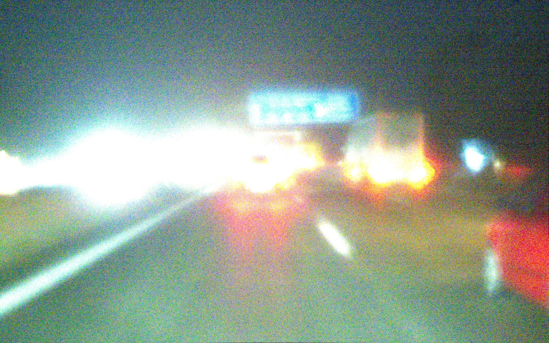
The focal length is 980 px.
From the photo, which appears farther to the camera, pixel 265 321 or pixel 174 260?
pixel 174 260

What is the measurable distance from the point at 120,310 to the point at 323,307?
2008 millimetres

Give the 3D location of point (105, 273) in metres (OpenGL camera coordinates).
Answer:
(-2.16, -1.35, -12.64)

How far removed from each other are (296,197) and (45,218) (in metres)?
17.5

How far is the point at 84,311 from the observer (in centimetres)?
965

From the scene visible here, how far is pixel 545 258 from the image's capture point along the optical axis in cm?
861

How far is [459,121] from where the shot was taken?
5085 cm

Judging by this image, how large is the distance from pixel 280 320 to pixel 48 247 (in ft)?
23.4

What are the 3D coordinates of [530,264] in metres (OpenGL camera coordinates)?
(2.31, -0.86, -8.76)

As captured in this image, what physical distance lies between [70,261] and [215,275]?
7.51 ft

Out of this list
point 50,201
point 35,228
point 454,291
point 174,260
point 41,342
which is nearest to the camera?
point 41,342

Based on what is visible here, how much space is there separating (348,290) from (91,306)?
3121mm

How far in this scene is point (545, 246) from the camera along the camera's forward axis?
8693mm

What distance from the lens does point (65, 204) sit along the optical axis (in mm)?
17789

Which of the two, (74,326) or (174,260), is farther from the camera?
(174,260)

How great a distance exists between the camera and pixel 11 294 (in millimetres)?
10402

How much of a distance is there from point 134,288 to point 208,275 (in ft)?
4.46

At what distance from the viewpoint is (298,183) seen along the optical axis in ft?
108

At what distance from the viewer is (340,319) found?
915cm

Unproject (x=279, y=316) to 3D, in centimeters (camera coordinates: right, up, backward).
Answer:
(7, -140, -932)

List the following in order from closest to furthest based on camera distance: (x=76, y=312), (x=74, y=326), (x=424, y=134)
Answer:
1. (x=74, y=326)
2. (x=76, y=312)
3. (x=424, y=134)

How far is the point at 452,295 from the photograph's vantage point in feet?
36.0

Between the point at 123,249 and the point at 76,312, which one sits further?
the point at 123,249
